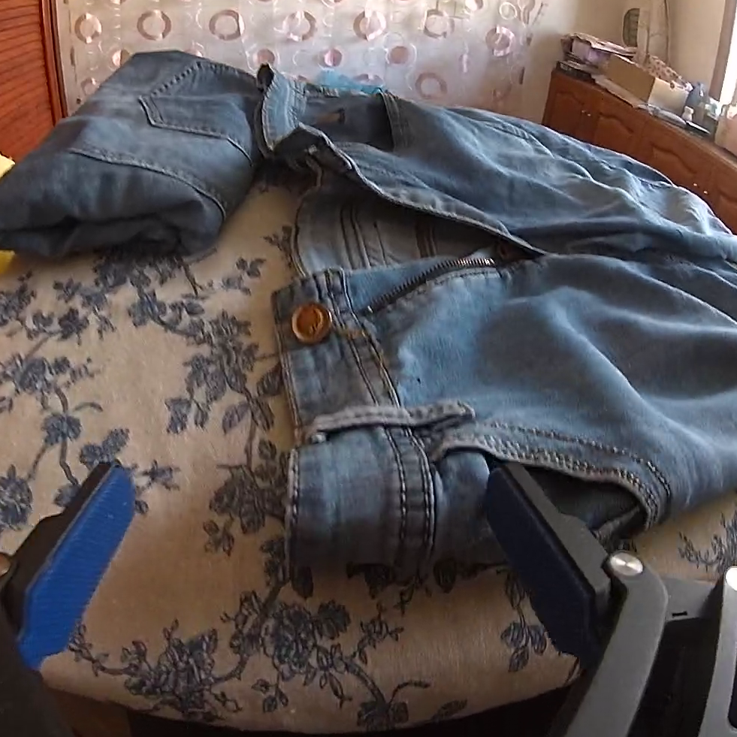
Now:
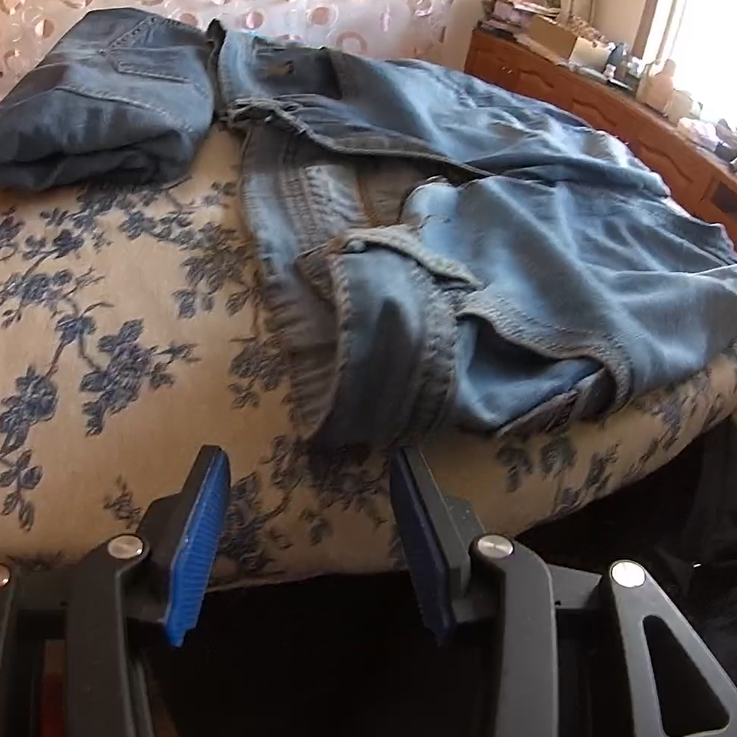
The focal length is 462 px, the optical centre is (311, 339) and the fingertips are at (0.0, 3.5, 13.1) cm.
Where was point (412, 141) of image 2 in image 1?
[466, 207]
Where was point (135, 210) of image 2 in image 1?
[148, 289]
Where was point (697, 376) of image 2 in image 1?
out of view
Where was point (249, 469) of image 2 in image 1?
[209, 625]
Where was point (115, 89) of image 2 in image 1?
[136, 149]
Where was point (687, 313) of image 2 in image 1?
out of view
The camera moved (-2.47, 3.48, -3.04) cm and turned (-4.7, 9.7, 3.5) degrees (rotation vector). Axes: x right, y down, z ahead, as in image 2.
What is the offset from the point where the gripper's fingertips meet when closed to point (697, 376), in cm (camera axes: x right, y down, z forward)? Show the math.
In image 1: out of view, so can't triangulate
Estimated depth: about 19.9 cm
Right of the camera: about 22.6 cm
Down from the camera: about 2.1 cm
From the fingertips = (right, down, depth) - fingertips = (22.6, 2.1, 19.9) - (0.0, 3.5, 13.1) = (22.6, -1.4, 6.8) cm
Would closing now pinch that exact spot? no
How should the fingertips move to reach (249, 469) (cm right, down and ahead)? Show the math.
In image 1: (209, 625)
Lens distortion: too large to triangulate
Estimated depth: about 14.6 cm
Right of the camera = (x - centre x) * depth / focal length = (249 - 311) * 14.6 / 462 = -2.0 cm
Down from the camera = (y - centre y) * depth / focal length = (469 - 339) * 14.6 / 462 = 4.1 cm
From the fingertips = (right, down, depth) - fingertips = (-2.0, 4.1, 14.6) - (0.0, 3.5, 13.1) = (-2.0, 0.6, 1.5) cm
Would closing now pinch that exact spot? maybe
